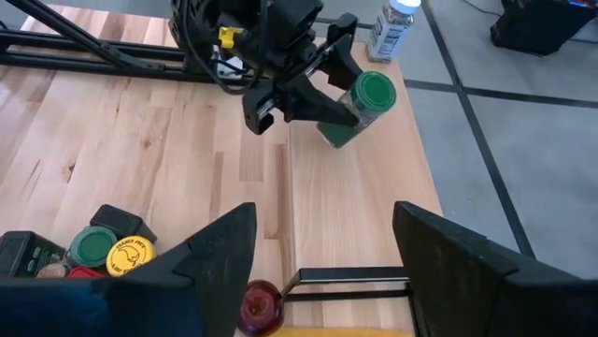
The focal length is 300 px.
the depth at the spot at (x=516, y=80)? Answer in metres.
roughly 2.138 m

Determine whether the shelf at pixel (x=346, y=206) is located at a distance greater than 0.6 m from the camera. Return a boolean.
false

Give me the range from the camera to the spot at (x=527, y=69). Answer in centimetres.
roughly 222.4 cm

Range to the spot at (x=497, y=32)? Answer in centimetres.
roughly 228.0 cm

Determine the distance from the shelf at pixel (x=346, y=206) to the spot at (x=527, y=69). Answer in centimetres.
roughly 258.8 cm

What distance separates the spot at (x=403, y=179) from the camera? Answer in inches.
roughly 16.2 in

